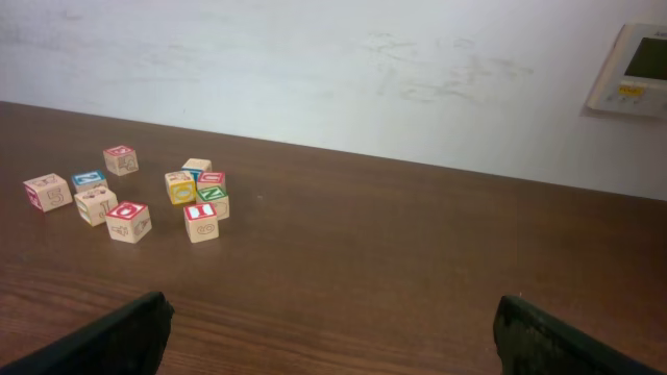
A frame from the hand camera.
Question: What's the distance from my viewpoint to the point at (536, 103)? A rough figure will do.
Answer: 22 inches

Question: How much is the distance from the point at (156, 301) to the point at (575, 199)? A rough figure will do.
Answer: 26 inches

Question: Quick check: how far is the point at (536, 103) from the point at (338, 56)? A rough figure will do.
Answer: 13 inches

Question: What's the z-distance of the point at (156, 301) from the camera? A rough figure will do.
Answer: 3 inches

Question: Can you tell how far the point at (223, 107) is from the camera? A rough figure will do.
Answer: 24 inches

